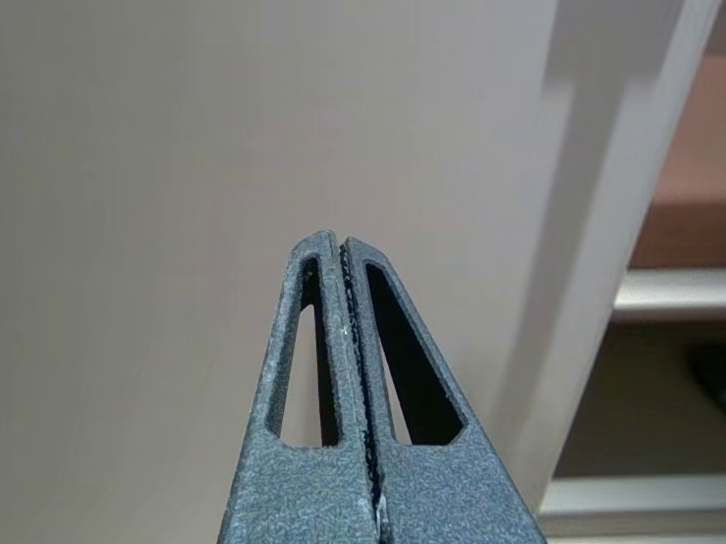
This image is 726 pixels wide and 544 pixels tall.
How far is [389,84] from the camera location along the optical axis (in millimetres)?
407

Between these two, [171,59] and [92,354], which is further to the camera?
[92,354]

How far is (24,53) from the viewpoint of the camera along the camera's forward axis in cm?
35.7

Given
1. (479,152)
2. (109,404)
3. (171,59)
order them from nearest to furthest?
(171,59) < (479,152) < (109,404)

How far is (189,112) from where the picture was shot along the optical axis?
394mm

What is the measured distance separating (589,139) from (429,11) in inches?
5.70

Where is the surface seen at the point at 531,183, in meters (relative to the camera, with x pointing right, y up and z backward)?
(0.115, 0.061, -0.464)

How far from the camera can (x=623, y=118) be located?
44.7 centimetres

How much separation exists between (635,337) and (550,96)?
795mm

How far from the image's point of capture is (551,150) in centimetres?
45.2

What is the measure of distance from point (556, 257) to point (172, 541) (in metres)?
0.47

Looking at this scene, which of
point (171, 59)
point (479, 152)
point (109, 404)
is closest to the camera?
point (171, 59)

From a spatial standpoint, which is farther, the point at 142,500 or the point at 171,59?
the point at 142,500

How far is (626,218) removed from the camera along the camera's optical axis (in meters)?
0.49

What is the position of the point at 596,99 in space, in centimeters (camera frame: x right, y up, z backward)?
(14.8, 11.1, -43.6)

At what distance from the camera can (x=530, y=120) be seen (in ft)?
1.43

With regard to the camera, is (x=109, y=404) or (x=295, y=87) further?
(x=109, y=404)

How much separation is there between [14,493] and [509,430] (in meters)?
0.47

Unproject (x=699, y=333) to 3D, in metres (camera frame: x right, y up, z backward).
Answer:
(0.550, -0.103, -1.131)

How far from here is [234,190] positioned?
1.408ft

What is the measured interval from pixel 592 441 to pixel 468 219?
0.60 metres

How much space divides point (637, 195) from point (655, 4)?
13.1cm

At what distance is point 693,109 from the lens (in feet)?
2.65
